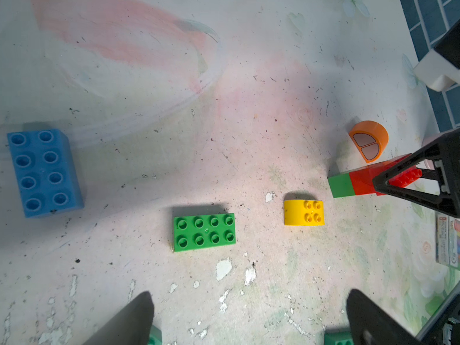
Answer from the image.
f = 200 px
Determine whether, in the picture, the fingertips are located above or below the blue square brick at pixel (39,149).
below

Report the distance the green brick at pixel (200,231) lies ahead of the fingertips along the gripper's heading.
9.5 centimetres

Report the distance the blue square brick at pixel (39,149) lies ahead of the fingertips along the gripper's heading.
9.0 centimetres

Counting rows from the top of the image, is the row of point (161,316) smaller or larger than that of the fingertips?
larger

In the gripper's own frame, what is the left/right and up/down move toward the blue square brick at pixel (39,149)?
left 16.8 centimetres and up 3.8 centimetres

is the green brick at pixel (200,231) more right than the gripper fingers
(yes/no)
no

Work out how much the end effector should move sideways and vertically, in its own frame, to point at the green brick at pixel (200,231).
left 5.0 centimetres and down 4.5 centimetres

